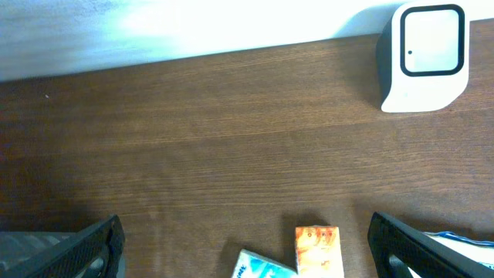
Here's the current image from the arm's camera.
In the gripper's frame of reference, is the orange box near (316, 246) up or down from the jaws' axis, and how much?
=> 17.9 cm down
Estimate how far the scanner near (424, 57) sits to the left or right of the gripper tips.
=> 22.1 cm to the right
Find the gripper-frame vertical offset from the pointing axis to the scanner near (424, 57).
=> 2.8 cm up
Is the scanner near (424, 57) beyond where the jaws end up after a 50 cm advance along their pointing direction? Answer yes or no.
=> No
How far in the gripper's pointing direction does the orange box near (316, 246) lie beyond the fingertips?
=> 14.5 cm
